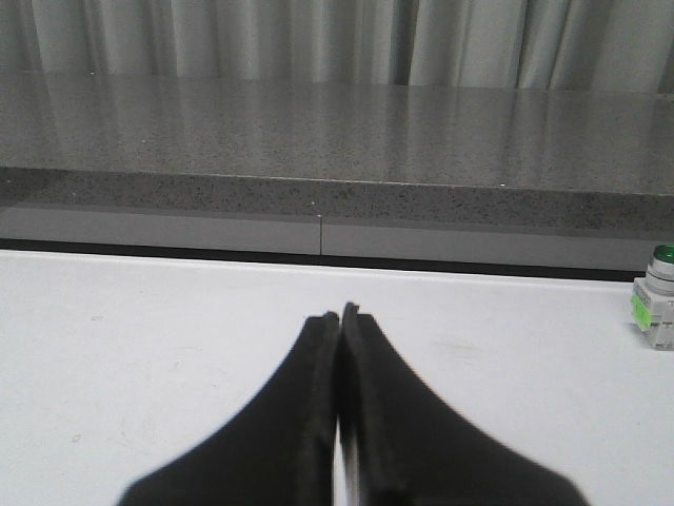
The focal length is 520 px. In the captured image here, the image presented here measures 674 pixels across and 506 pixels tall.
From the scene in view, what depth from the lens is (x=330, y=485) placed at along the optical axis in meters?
0.08

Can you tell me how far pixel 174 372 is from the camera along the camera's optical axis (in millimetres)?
389

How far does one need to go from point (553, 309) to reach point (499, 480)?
0.46 meters

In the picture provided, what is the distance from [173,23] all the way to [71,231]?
0.67 meters

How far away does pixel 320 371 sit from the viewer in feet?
0.31

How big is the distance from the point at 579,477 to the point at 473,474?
30.5cm

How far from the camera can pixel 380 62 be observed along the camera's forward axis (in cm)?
107.4

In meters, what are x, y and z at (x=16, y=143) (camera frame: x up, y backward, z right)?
(0.100, -0.605, -0.374)

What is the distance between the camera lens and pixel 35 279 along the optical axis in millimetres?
511

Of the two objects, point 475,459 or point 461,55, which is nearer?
point 475,459

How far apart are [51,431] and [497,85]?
0.98 m

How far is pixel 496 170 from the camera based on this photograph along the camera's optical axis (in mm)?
541

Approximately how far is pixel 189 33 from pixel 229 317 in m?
0.82

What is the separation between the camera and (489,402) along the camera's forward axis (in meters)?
0.37

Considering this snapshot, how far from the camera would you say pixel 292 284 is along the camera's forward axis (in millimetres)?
511

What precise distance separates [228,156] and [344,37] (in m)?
0.61

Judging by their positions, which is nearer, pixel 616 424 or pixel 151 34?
pixel 616 424

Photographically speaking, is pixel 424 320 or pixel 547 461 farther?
pixel 424 320

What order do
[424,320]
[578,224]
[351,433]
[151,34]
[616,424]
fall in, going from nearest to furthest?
[351,433]
[616,424]
[424,320]
[578,224]
[151,34]

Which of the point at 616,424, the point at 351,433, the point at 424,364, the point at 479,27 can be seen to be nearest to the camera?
the point at 351,433

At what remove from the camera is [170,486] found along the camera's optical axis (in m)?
0.06

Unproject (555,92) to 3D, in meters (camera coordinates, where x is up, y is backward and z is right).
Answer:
(0.268, -1.017, 0.425)

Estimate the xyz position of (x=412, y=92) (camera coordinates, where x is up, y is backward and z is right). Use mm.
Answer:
(263, -992, 142)
